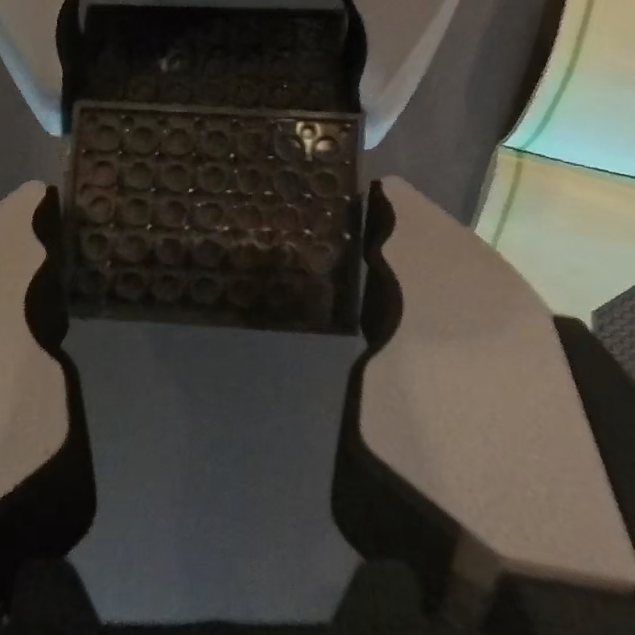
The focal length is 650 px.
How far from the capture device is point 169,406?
0.254 meters

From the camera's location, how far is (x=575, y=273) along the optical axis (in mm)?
269

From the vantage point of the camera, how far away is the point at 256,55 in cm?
14.3

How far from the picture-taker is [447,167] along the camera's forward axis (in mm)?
249

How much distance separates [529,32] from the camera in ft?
0.786

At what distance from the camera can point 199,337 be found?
9.76 inches

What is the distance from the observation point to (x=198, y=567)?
27.8cm

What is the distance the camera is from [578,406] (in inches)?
3.36
